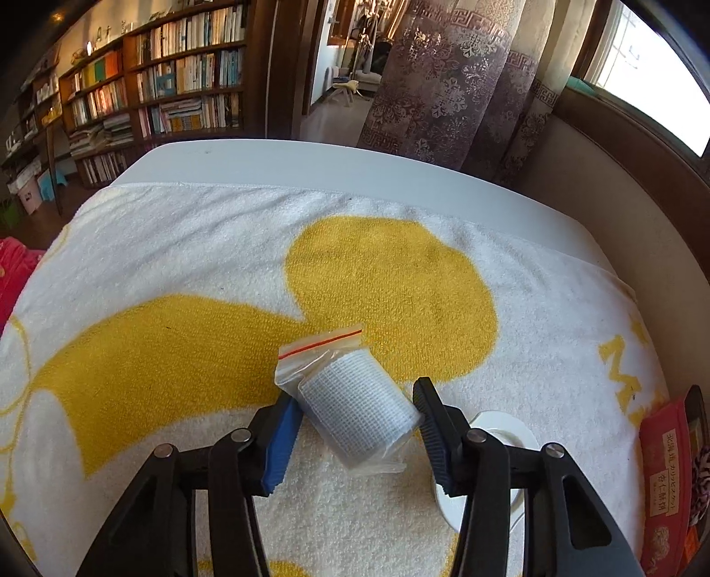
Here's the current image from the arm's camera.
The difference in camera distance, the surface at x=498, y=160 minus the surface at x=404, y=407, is 0.494 meters.
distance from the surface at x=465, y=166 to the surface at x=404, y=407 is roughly 0.698 meters
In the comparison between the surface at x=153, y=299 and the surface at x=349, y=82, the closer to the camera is the surface at x=153, y=299.
